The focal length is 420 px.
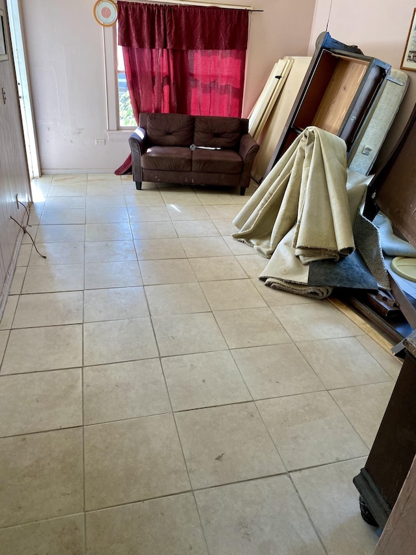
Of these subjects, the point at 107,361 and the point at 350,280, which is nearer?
the point at 107,361

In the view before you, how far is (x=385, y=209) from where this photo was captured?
10.4ft

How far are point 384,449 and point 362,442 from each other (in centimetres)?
52

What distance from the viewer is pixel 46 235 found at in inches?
151

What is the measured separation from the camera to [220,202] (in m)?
4.97

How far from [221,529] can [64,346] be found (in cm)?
136

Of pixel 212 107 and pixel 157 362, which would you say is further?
pixel 212 107

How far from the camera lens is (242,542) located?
153 cm

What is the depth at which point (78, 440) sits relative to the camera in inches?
73.6

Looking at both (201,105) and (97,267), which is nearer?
(97,267)

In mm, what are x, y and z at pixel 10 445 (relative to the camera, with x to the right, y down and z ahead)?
(-849, 719, 1814)

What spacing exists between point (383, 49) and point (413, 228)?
89.1 inches

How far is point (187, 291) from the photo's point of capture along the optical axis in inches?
122

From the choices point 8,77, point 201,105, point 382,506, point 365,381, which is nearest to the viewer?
point 382,506

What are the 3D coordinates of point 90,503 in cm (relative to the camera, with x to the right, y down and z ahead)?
(-45, 86, 161)

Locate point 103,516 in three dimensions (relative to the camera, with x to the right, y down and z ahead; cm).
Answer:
(-39, 89, 157)

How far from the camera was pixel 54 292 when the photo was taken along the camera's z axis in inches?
117

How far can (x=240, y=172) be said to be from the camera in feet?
16.6

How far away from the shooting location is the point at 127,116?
5664mm

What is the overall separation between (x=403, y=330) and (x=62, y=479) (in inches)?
84.0

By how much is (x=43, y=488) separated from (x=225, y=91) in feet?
17.3

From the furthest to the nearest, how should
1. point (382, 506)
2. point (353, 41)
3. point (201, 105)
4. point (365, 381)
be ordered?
1. point (201, 105)
2. point (353, 41)
3. point (365, 381)
4. point (382, 506)

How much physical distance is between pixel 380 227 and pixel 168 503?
2648 mm
